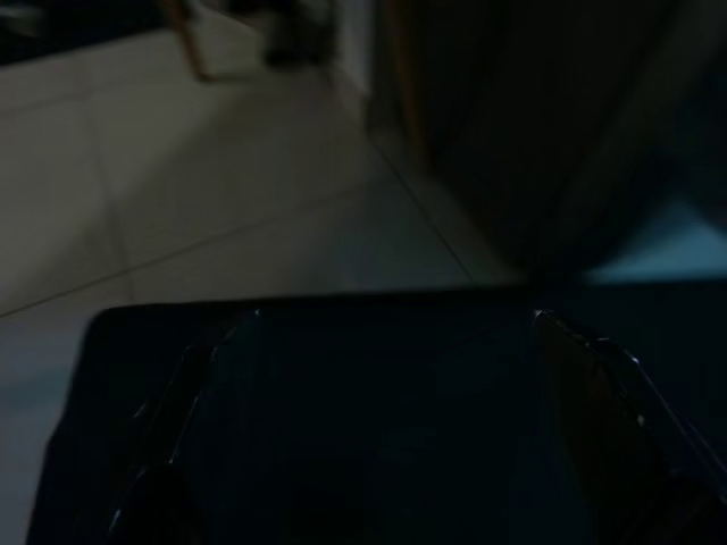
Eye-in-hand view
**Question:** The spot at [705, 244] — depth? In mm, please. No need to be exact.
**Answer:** About 881 millimetres.

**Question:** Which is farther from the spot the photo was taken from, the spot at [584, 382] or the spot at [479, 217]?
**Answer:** The spot at [479, 217].

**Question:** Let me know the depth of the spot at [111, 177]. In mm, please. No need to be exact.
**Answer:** About 928 millimetres.

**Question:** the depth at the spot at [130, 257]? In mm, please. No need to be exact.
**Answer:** About 843 millimetres.

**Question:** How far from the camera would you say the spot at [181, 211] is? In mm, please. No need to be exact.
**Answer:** About 888 millimetres.

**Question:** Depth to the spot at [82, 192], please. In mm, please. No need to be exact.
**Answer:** About 908 millimetres.

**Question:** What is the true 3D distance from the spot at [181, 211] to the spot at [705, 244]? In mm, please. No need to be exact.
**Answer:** About 1040 millimetres.

